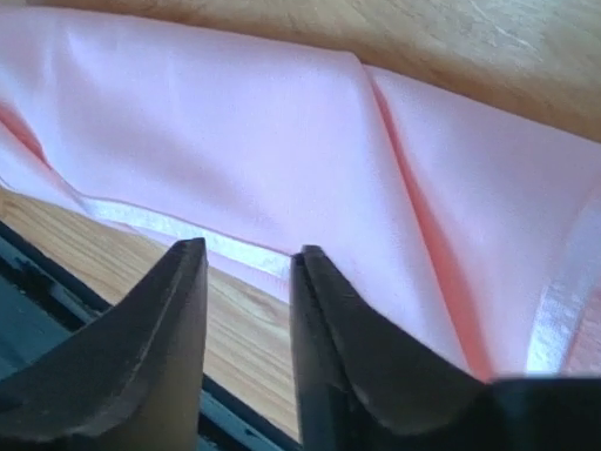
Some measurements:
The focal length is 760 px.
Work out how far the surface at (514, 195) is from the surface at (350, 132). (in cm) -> About 4.6 centimetres, straight-line.
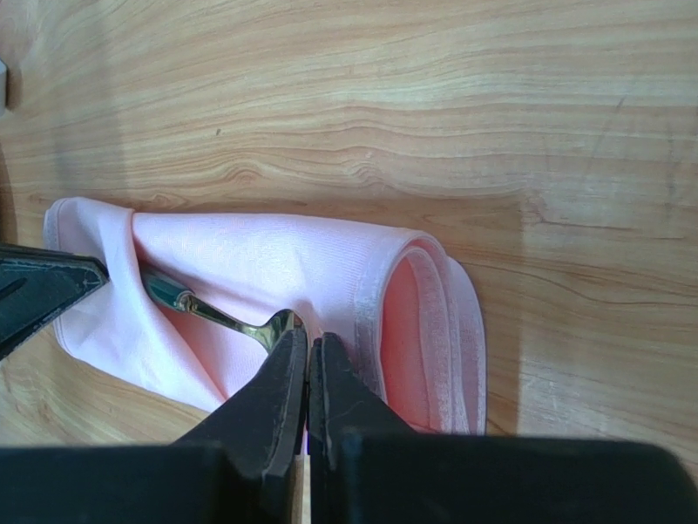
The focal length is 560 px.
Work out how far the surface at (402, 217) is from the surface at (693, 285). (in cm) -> About 7.6 centimetres, straight-line.
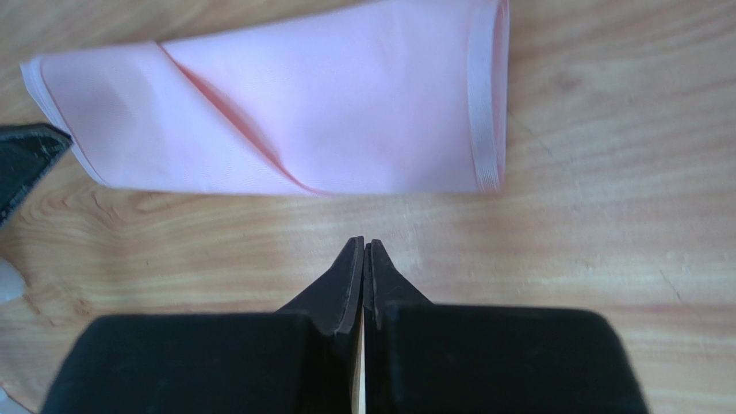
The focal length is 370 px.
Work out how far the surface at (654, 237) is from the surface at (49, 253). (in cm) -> About 45.9 centimetres, straight-line.
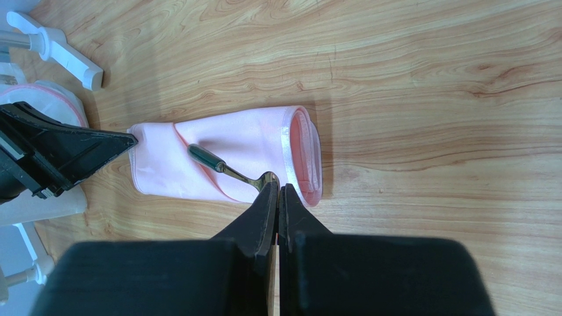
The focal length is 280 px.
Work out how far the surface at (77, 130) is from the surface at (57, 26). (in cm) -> About 34.3 centimetres, straight-line.
